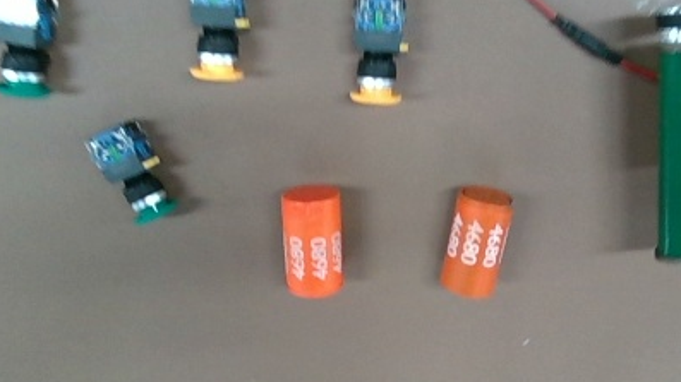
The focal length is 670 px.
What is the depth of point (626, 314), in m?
0.576
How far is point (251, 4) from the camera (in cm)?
49.4
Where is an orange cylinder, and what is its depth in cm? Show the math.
Position in the image: (484, 209)
Edges: (466, 295), (488, 187)
Size in the image = √((488 − 466)² + (295 − 187)²) = 110 px
Physical size ≈ 8.6 cm
Distance from the camera = focal length × physical size ÷ size in the image = 670 × 8.6 ÷ 110 = 52.4 cm
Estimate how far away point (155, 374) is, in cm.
61.1
